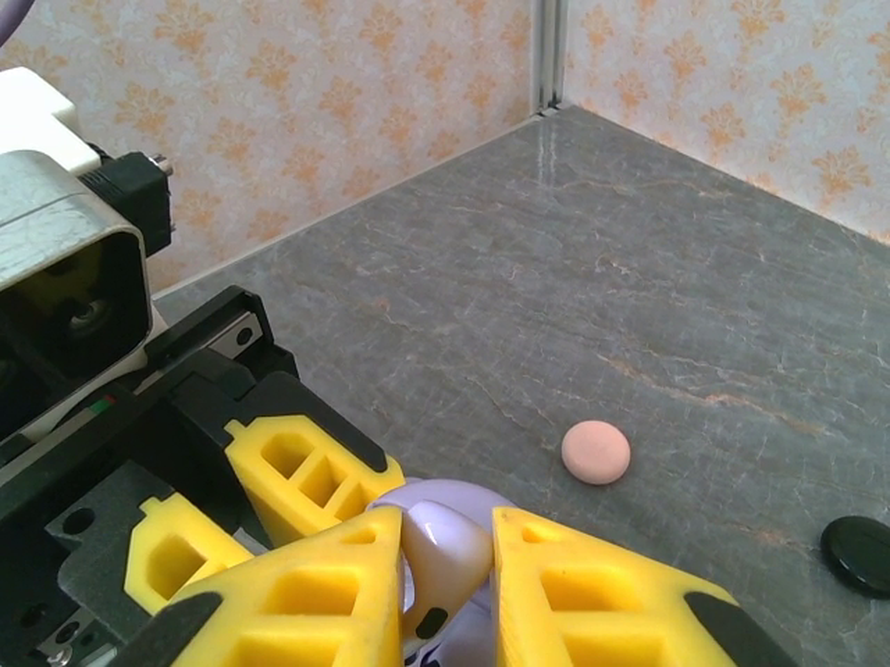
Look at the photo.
(1) If I drew a straight line from the black round disc at (x=854, y=541) to the pink round disc at (x=594, y=445), how long would it be? Tell me briefly.
Solution: Around 0.166 m, point to point.
(2) In the real world, how wide is the pink round disc at (x=594, y=445)? Tell me briefly.
Solution: Best guess: 0.048 m.
(3) Distance of the black round disc at (x=854, y=541) from the lens? Answer in a sentence.
Solution: I'd estimate 0.336 m.
(4) How far away from the viewer does the pink round disc at (x=594, y=445) sit? Answer in a sentence.
Solution: I'd estimate 0.399 m.
